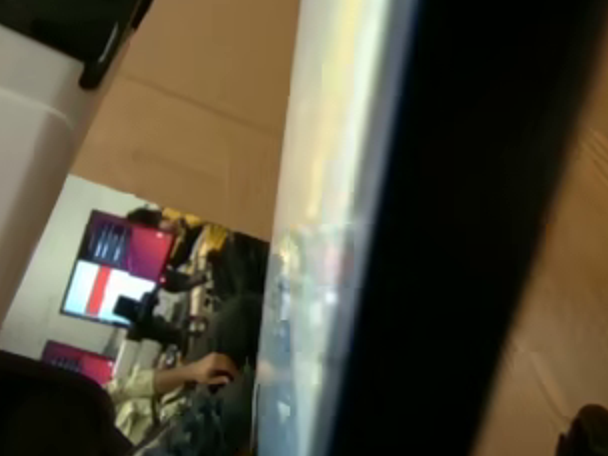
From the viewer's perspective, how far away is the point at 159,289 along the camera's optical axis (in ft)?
8.17

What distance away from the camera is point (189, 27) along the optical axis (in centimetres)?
72.6

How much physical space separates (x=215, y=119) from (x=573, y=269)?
1.511ft

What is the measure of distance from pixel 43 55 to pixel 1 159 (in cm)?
3.6

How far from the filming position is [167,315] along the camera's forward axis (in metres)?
2.38

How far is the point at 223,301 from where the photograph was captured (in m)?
2.87

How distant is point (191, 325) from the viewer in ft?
7.74

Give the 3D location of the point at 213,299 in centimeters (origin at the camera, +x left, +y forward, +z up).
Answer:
(35.6, 277.2, -28.7)

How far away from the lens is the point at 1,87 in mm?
193

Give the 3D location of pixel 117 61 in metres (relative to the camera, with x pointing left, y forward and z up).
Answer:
(0.053, 0.197, 0.049)

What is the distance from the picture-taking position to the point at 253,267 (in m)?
3.48

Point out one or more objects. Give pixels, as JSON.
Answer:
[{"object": "phone", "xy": [459, 141]}]

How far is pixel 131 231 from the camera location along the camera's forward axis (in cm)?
271.6

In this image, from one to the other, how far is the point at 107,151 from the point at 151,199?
80mm

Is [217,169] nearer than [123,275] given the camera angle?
Yes

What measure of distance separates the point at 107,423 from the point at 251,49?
50.7 cm

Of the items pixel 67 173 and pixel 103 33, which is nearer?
pixel 103 33

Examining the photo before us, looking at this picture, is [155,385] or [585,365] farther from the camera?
[155,385]
